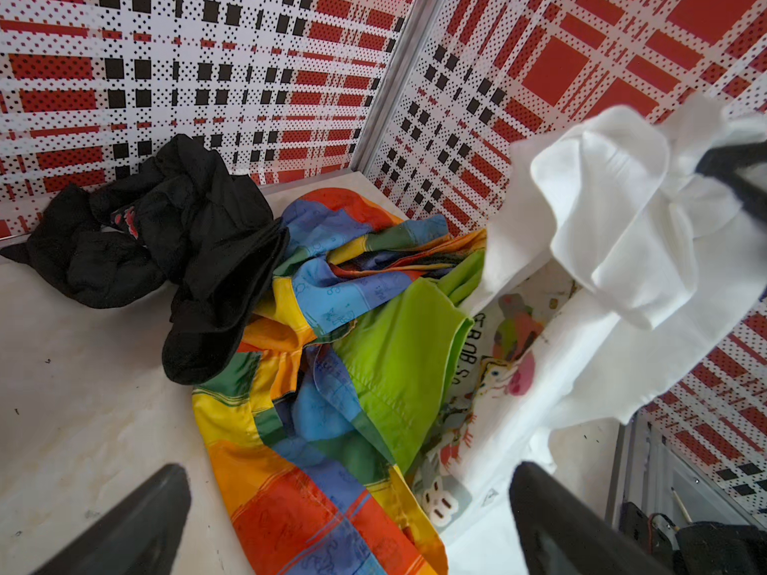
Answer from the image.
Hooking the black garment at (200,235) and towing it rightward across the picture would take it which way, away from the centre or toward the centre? Toward the centre.
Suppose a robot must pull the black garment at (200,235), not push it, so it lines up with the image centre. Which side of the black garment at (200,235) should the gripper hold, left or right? Right.
